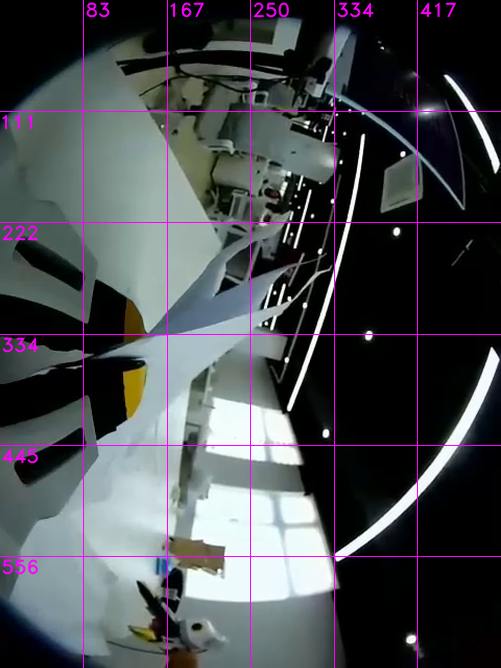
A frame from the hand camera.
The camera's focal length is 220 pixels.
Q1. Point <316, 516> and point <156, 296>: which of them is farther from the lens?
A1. Point <316, 516> is the more distant one.

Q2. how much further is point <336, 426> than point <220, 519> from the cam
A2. 1.20 m behind.

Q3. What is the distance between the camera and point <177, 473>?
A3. Roughly 1.25 m from the viewpoint.

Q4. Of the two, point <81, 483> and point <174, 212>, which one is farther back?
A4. Point <174, 212> is the farther one.

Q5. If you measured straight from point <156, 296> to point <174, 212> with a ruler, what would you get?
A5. The distance is about 0.14 m.

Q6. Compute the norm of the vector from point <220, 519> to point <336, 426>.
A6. They're about 2.35 m apart.

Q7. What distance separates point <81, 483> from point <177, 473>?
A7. About 1.31 m.

